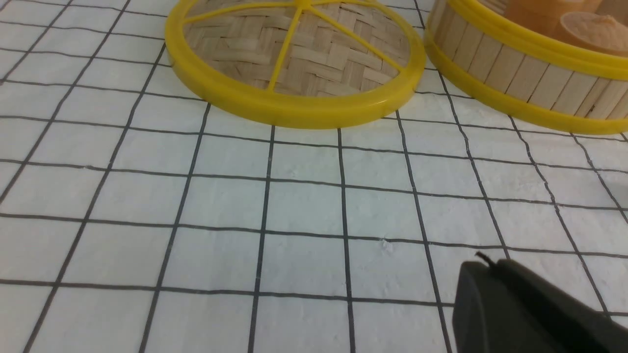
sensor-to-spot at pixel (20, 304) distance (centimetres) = 21
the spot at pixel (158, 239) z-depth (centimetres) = 24
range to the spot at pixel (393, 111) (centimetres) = 35
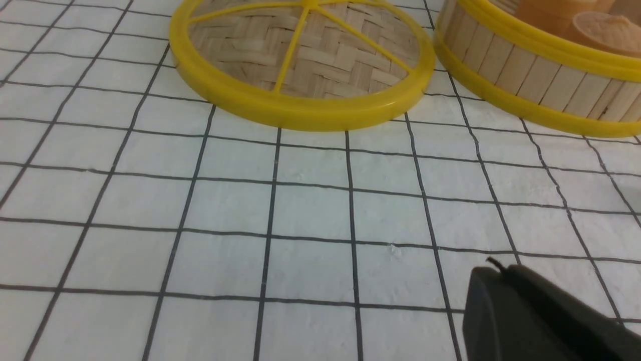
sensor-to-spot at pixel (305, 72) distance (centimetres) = 33
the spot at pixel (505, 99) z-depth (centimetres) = 36
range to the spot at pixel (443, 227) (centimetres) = 27
